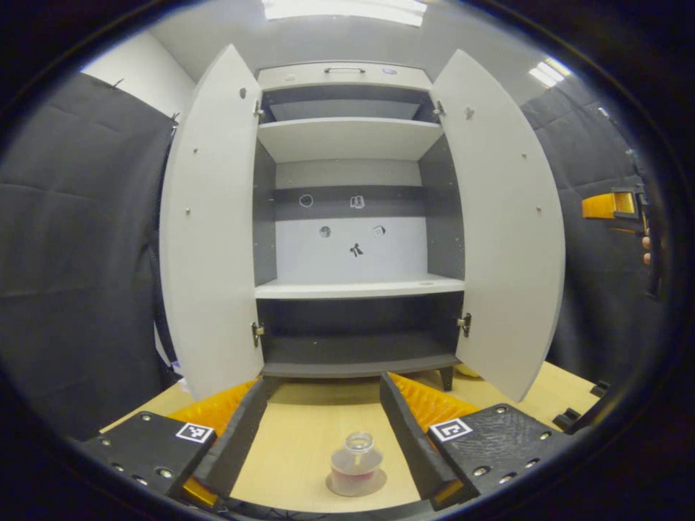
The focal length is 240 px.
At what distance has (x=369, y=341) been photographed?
61.7cm

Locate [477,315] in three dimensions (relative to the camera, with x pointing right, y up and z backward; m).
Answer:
(0.277, -0.127, -0.419)

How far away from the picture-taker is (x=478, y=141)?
36.5cm

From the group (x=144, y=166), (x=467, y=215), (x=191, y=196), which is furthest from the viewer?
(x=144, y=166)

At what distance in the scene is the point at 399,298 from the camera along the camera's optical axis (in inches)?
28.06

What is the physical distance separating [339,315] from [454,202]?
1.641 ft

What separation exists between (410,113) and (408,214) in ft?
1.356

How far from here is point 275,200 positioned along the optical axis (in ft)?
2.365

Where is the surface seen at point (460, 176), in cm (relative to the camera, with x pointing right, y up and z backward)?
(27.6, 22.4, -47.5)

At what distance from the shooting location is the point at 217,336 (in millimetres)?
303

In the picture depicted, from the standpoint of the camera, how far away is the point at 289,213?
2.383 feet

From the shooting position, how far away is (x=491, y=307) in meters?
0.378

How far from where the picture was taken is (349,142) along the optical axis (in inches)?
23.83

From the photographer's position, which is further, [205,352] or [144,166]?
[144,166]

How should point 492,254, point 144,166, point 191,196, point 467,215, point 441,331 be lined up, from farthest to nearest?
point 144,166, point 441,331, point 467,215, point 492,254, point 191,196

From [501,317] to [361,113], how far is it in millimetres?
752

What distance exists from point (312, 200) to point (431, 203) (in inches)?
15.13

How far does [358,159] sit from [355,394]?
82.7 cm

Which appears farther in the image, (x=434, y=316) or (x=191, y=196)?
(x=434, y=316)

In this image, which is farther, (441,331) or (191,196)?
(441,331)

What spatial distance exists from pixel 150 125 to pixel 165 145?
190 mm

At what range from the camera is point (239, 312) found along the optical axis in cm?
39.8

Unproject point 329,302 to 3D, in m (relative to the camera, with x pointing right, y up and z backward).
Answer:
(-0.053, -0.149, -0.703)
